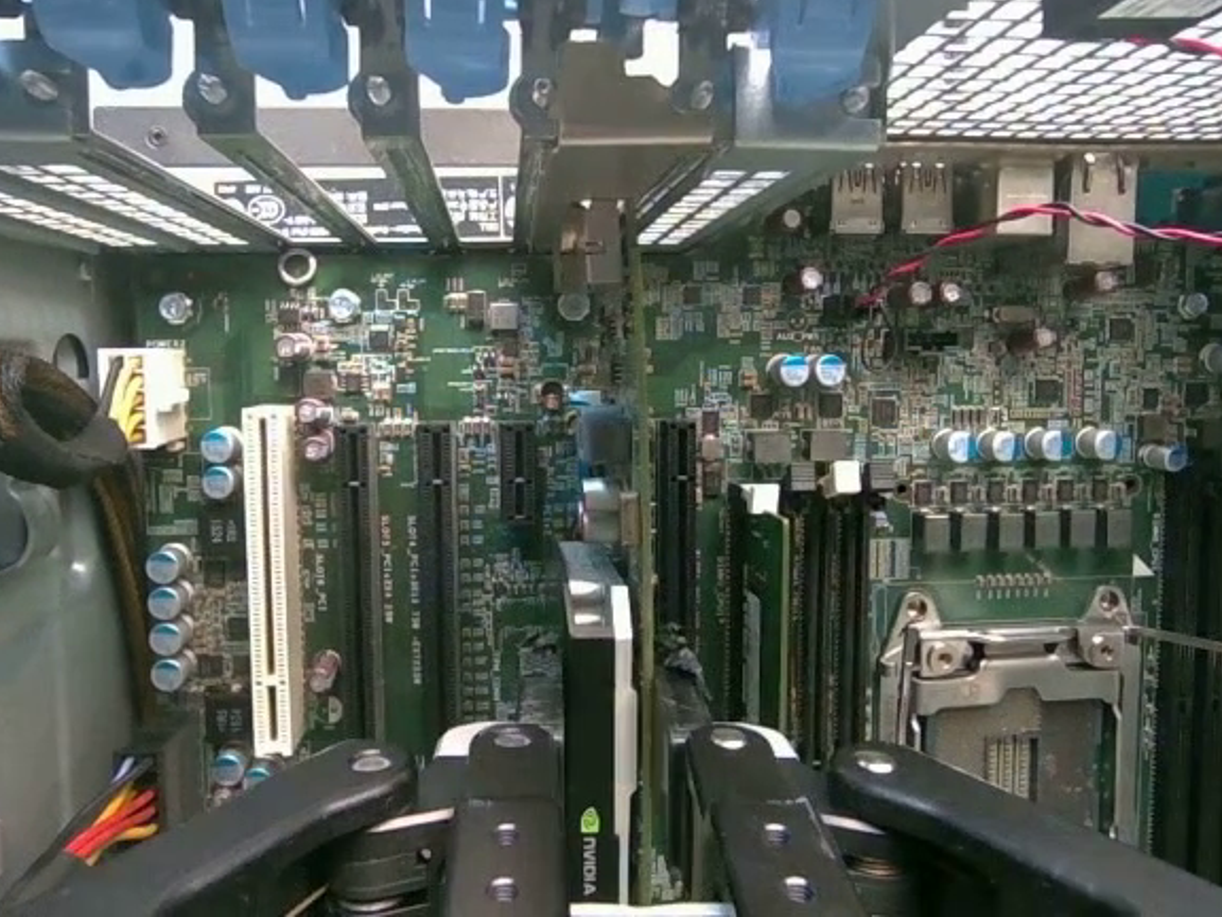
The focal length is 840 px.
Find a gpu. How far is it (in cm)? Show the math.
Pixel: (597, 716)
Edges: (565, 722), (633, 721)
Size in pixels = √((633 − 565)² + (722 − 721)²) = 68 px
Real size ≈ 1.0 cm
Depth = focal length × real size ÷ size in pixels = 840 × 1.0 ÷ 68 = 12.4 cm
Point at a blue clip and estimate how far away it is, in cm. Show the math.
Pixel: (448, 3)
Edges: (406, 23), (503, 23)
Size in pixels = 503 − 406 = 97 px
Real size ≈ 1.1 cm
Depth = focal length × real size ÷ size in pixels = 840 × 1.1 ÷ 97 = 9.5 cm
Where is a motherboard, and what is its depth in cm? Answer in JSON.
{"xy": [843, 408], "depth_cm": 22.2}
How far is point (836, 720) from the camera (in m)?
0.225
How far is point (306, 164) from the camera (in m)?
0.213
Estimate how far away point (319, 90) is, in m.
0.100
